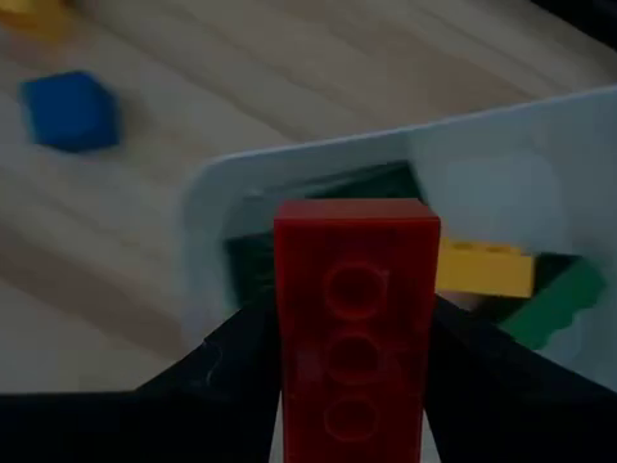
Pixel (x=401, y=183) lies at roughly 20 centimetres from the camera.
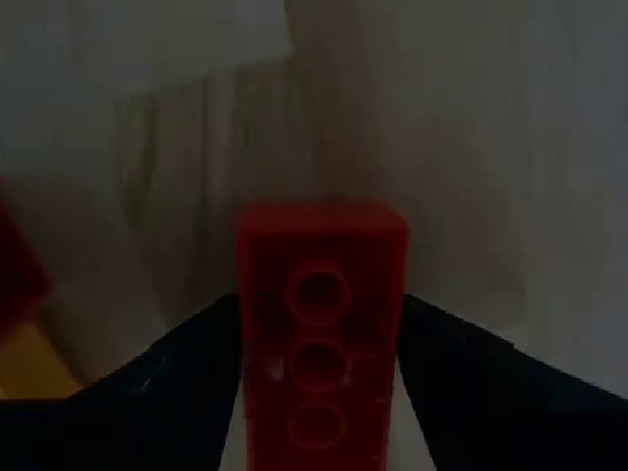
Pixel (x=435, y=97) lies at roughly 10 centimetres from the camera.
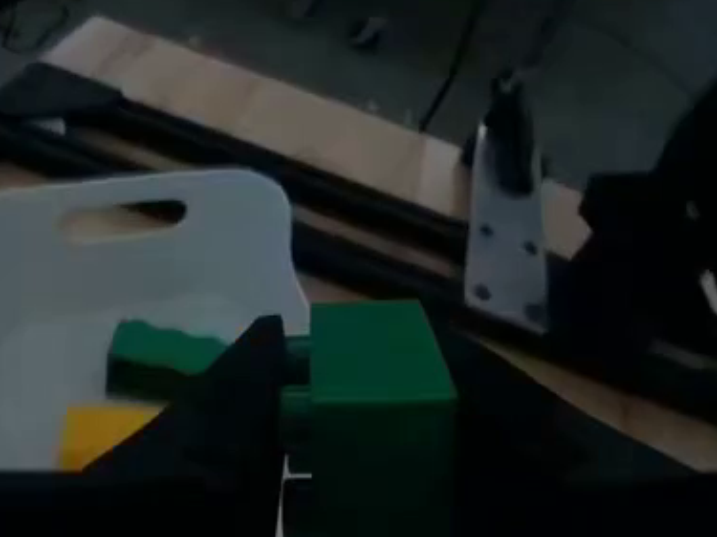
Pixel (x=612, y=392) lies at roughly 36 centimetres from the camera.
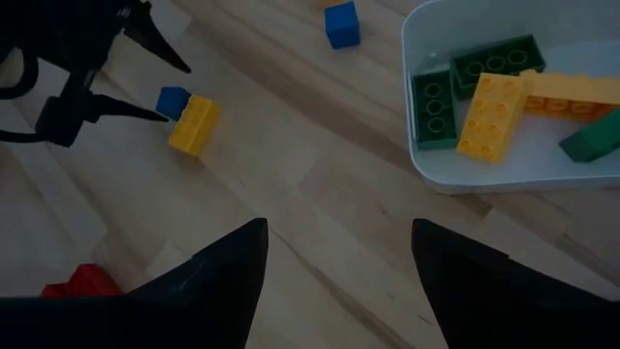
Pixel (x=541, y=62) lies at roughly 25 centimetres from the camera.
